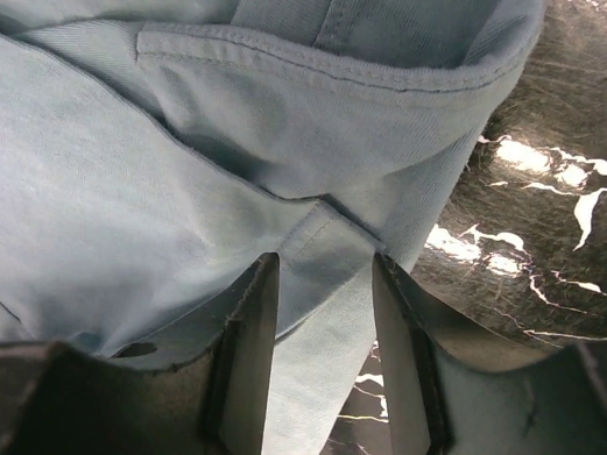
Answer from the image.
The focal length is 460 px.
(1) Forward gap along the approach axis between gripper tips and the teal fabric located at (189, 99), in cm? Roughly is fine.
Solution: 2 cm forward.
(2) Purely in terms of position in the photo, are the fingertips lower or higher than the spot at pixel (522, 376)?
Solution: The fingertips are higher in the photo.
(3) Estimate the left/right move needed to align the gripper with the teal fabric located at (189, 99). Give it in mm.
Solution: From here, 37 mm left.
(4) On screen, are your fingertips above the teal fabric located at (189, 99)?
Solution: No.
